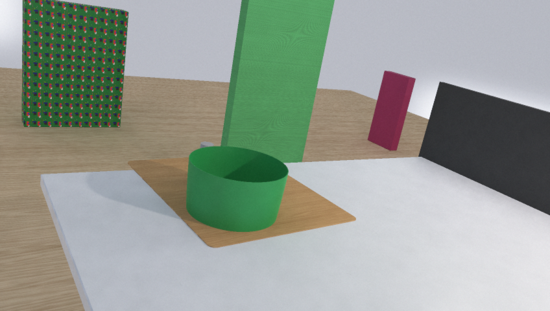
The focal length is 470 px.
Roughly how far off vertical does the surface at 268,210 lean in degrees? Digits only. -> 4
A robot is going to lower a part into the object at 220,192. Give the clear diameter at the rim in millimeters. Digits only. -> 202
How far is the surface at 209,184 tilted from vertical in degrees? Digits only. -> 2
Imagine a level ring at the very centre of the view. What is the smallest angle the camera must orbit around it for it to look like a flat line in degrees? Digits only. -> 18
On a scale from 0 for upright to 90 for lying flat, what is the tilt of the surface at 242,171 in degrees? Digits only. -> 4
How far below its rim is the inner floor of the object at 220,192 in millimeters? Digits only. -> 101
